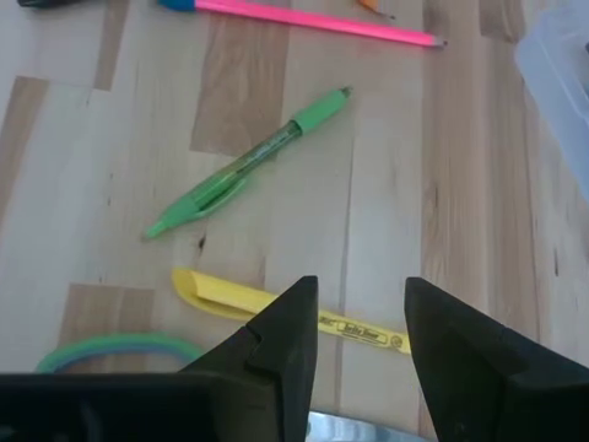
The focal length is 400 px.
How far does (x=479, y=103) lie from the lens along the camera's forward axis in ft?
0.84

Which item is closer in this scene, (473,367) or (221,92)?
(473,367)

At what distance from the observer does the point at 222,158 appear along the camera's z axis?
0.22m

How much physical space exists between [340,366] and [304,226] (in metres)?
0.07

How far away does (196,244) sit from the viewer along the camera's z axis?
0.21 meters

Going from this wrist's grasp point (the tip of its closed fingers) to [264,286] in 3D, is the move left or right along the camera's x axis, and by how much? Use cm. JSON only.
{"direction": "left", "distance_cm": 3.4}

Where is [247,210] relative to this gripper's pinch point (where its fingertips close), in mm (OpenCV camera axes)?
(-43, -25, 106)

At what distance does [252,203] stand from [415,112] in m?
0.12

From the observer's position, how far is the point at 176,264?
0.20 metres

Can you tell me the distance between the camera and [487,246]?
0.23m

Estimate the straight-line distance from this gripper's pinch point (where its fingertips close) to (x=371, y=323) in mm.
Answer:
113

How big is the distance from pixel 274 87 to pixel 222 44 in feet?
0.12

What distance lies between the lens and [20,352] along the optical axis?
0.18 meters

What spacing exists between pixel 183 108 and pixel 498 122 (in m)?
0.20

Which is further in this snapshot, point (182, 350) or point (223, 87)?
point (223, 87)

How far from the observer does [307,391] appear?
0.09 m

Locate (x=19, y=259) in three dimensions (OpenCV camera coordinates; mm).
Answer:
(-126, 18, 192)

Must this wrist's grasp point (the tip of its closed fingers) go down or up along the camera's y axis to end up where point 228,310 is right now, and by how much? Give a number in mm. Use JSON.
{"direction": "down", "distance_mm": 24}

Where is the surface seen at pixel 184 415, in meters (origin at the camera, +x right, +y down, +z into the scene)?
(-0.010, 0.018, 0.037)

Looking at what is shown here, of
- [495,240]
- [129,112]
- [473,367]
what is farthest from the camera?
[495,240]

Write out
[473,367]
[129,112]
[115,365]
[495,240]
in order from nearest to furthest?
[473,367] < [115,365] < [129,112] < [495,240]

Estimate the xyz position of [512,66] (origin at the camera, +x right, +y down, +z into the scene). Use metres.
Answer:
(0.151, -0.107, 0.266)

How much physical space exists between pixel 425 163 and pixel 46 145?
20.4cm

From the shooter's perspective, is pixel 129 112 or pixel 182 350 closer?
pixel 182 350

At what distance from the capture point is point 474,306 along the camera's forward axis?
0.735 ft

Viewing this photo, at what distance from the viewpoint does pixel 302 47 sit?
0.24m

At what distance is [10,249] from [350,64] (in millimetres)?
204
